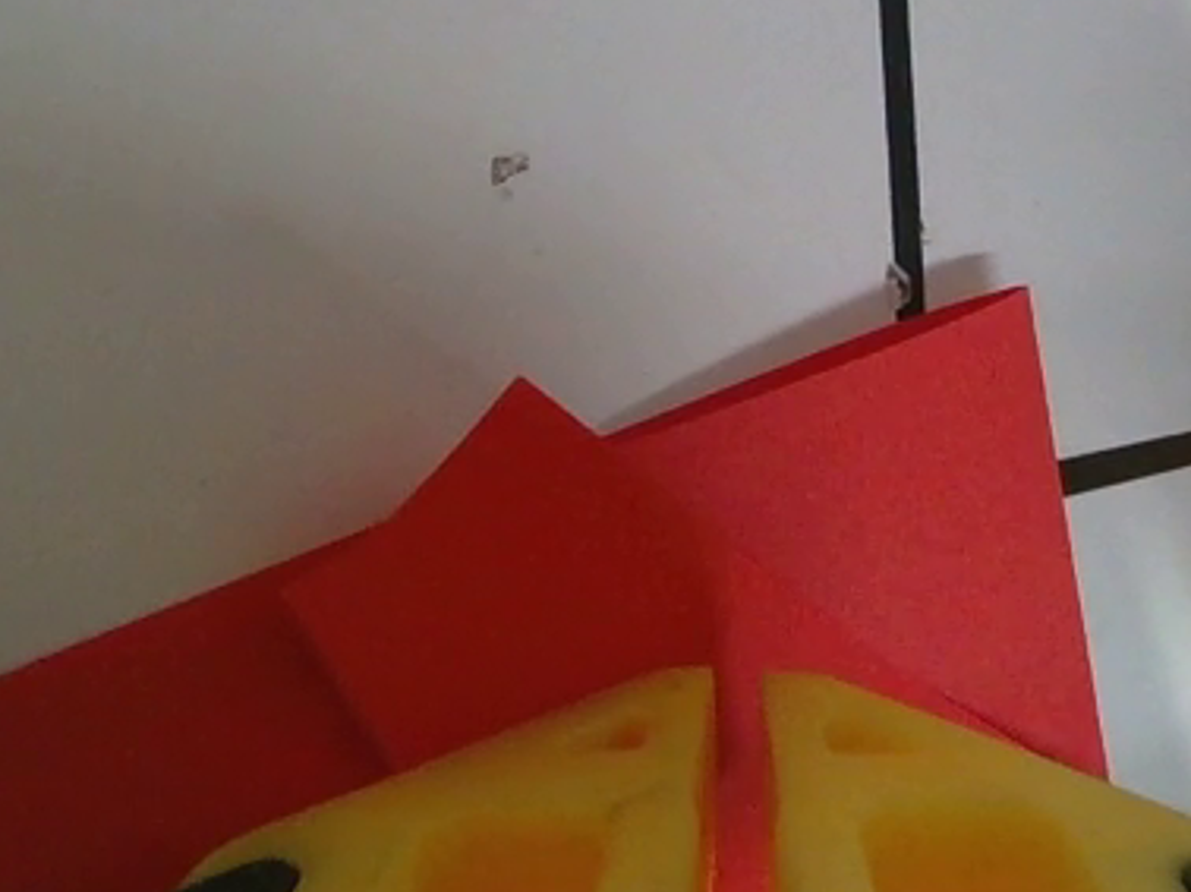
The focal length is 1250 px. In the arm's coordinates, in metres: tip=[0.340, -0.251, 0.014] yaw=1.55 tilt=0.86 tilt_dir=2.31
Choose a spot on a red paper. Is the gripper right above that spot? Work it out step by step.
Red paper: at (42, 805)
Spot straight below the gripper: (682, 716)
Error right in the picture ≈ -0.045 m
Error up in the picture ≈ 0.002 m
Picture right, in the arm's axes = (cos(yaw), sin(yaw)) = (cos(1.55), sin(1.55)) = (0.021, 1.000)
Picture up, in the arm's axes = (-sin(yaw), cos(yaw)) = (-1.000, 0.021)
Move = error right × picture right + error up × picture up = -0.045 × (0.021, 1.000) + 0.002 × (-1.000, 0.021) = (-0.003, -0.045) m
Goal = tip + move = (0.340, -0.251) + (-0.003, -0.045) = (0.337, -0.296) m
Distance to move = √((-0.003)² + (-0.045)²) = 0.045 m
Lined up (within 0.02 m)? 0.045 ≥ 0.02, so no
